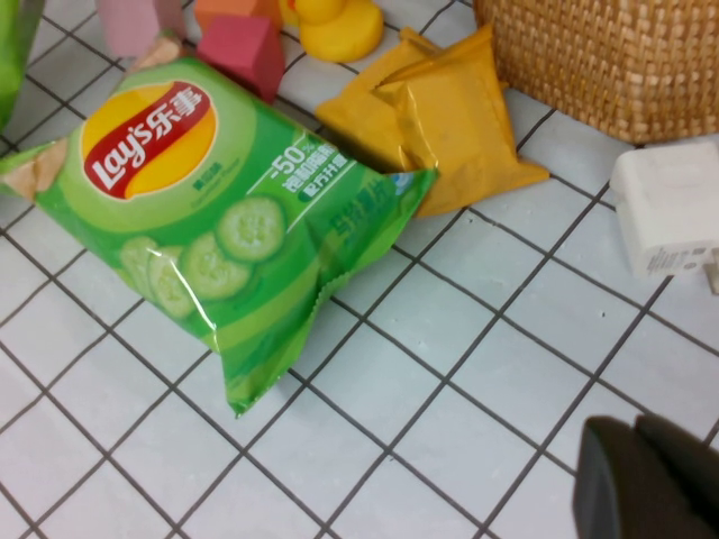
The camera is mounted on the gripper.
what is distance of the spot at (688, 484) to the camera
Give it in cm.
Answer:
Looks like 9.2 cm.
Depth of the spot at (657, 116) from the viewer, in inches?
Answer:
13.1 in or so.
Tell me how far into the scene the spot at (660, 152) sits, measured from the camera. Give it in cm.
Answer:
31.0 cm or so.
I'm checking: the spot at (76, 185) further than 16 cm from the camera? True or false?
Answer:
true
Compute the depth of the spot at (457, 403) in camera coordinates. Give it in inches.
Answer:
Depth: 11.6 in.
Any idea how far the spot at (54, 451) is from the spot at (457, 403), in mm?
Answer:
Somewhere around 181 mm.
